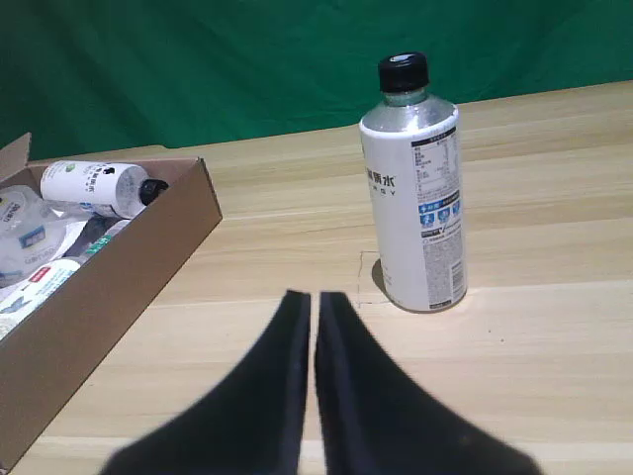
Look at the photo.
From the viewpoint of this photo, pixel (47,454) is 338 mm away.
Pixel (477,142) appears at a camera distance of 615 mm.
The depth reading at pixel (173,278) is 491 mm.
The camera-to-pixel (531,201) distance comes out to 483 mm.
